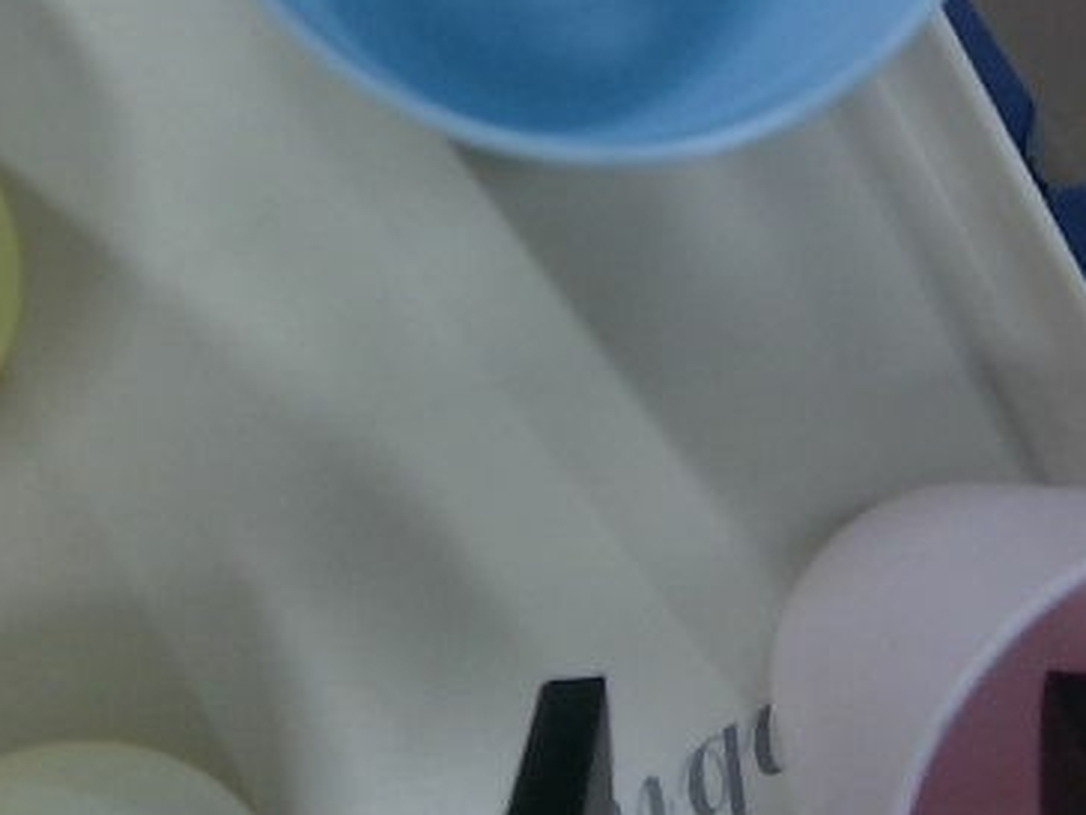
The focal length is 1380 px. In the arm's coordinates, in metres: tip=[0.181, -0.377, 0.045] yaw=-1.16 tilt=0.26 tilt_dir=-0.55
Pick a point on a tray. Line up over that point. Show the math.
Tray: at (651, 341)
Where the gripper would land: (825, 752)
Offset right in the picture ≈ -0.012 m
Offset up in the picture ≈ 0.047 m
Picture right, in the arm's axes = (cos(yaw), sin(yaw)) = (cos(-1.16), sin(-1.16)) = (0.399, -0.917)
Picture up, in the arm's axes = (-sin(yaw), cos(yaw)) = (0.917, 0.399)
Move = offset right · picture right + offset up · picture up = -0.012 · (0.399, -0.917) + 0.047 · (0.917, 0.399) = (0.038, 0.030) m
Goal = tip + move = (0.181, -0.377) + (0.038, 0.030) = (0.219, -0.347) m
Distance to move = √(0.038² + 0.030²) = 0.048 m
Already lined up (within 0.02 m)? 0.048 ≥ 0.02, so no
